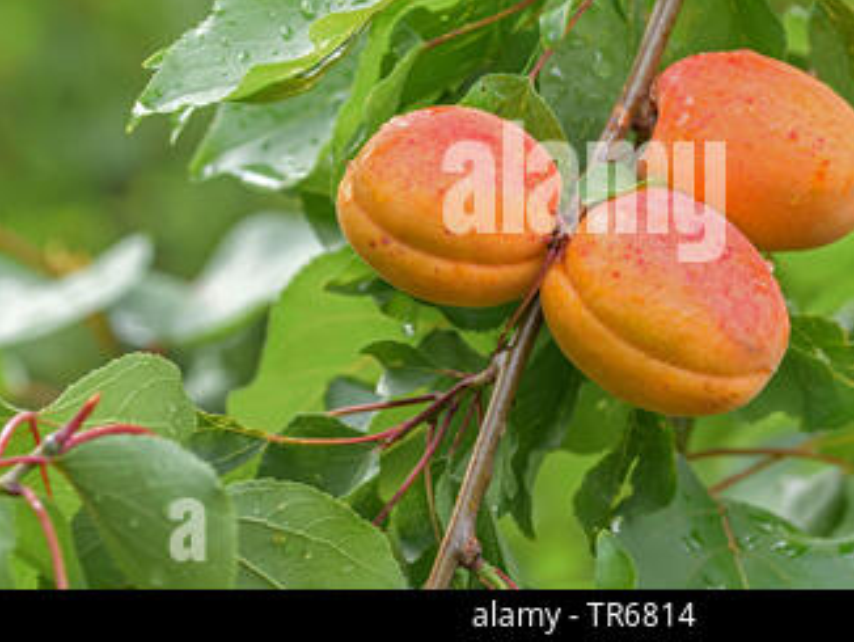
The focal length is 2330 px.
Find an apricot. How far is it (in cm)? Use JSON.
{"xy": [666, 305], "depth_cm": 44.7}
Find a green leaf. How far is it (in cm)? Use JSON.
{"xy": [286, 14], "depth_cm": 48.3}
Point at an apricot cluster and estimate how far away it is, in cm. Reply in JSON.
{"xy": [627, 250], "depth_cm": 45.0}
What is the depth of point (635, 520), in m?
0.535
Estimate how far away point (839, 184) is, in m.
0.478
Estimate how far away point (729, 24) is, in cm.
54.3
